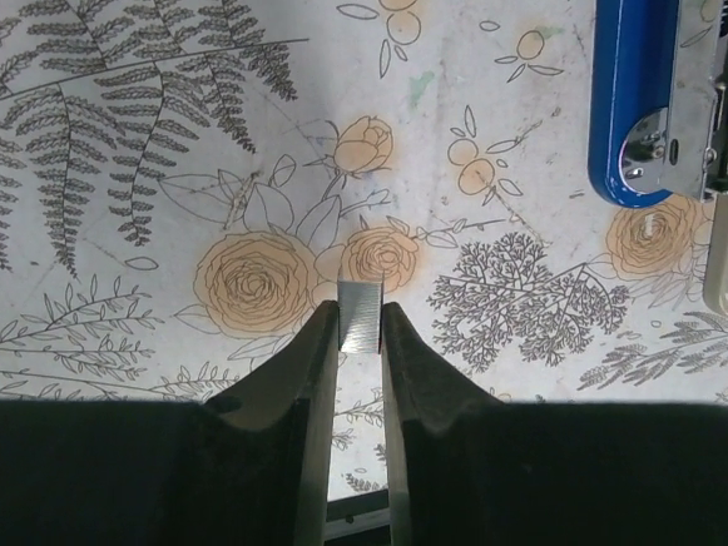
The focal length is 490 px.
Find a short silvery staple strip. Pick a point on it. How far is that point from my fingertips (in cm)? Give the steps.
Where the fingertips would meet: pixel (357, 313), depth ≈ 14.9 cm
Short silvery staple strip: pixel (362, 296), depth ≈ 14.0 cm
Ahead = object depth - fingertip depth = 14.0 - 14.9 = -0.9 cm
Right of the fingertips ≈ 0.2 cm
Down from the fingertips ≈ -0.6 cm
Straight-line distance = √(ahead² + right² + down²) = √((-0.9)² + 0.2² + (-0.6)²) = 1.1 cm
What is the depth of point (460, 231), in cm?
16.7
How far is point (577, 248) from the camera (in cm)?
17.9
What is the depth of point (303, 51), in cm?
13.3
